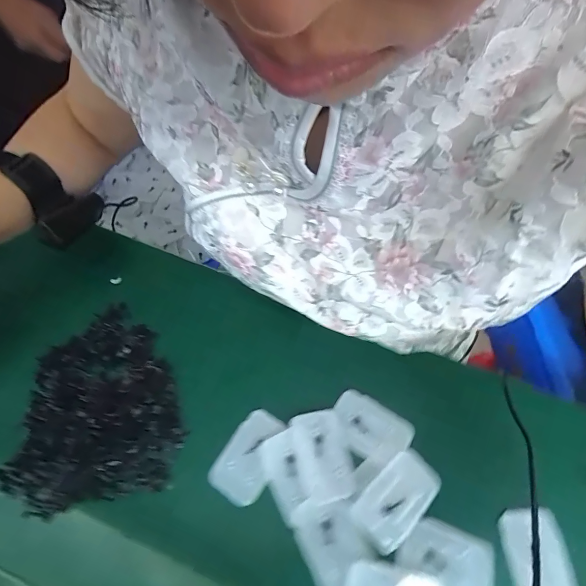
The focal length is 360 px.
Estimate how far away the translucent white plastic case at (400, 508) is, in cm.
29.0
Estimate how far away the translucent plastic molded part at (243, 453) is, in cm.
30.7
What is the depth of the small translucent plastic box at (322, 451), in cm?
30.4
